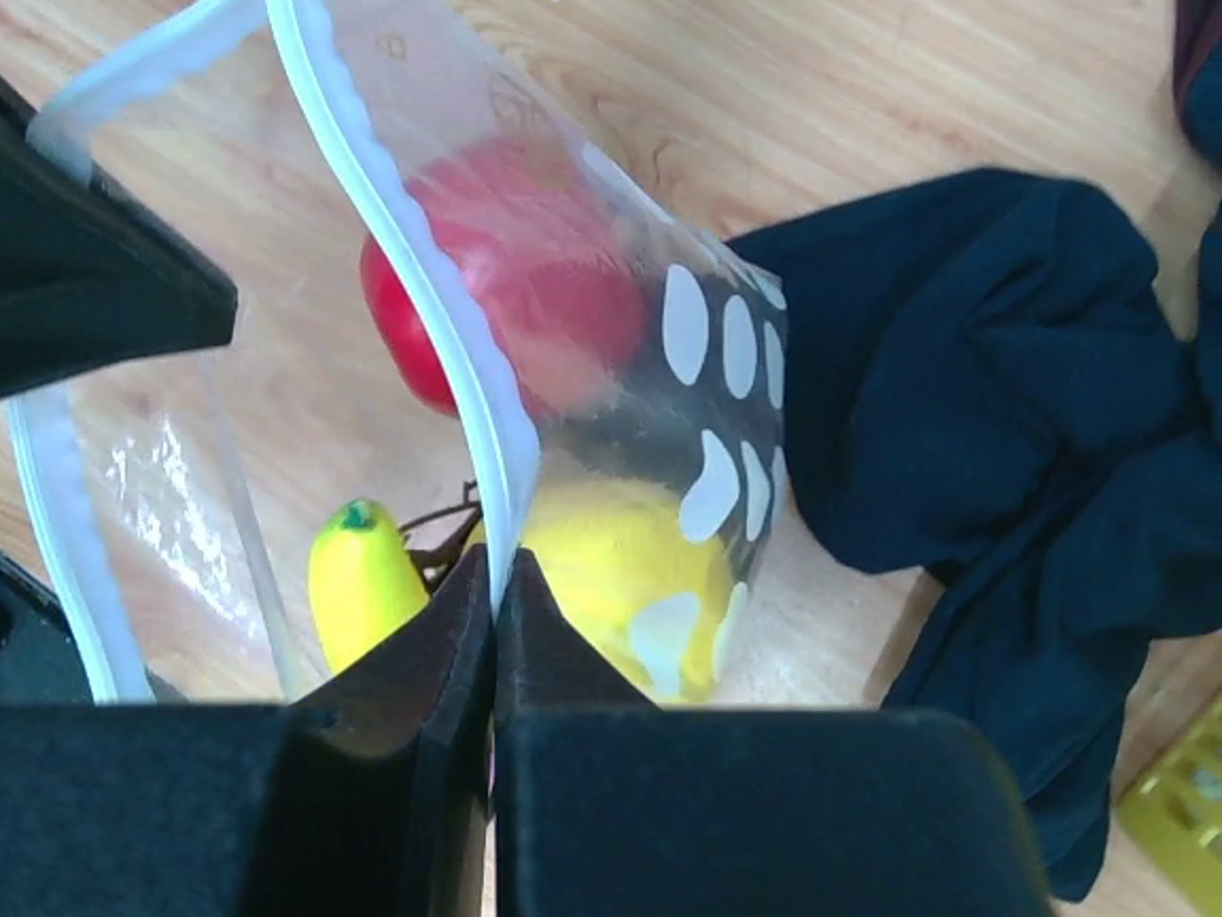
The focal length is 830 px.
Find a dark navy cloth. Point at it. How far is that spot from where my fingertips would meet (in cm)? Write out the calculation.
Where the fingertips would meet: pixel (501, 568), depth ≈ 14.9 cm
Dark navy cloth: pixel (1002, 423), depth ≈ 34.8 cm
Ahead = object depth − fingertip depth = 34.8 − 14.9 = 19.9 cm
Right of the fingertips ≈ 20.4 cm
Down from the fingertips ≈ -3.5 cm
Total distance = √(ahead² + right² + down²) = √(19.9² + 20.4² + (-3.5)²) = 28.7 cm
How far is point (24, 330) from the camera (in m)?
0.180
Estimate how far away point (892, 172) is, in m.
0.383
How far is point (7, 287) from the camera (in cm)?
17.0
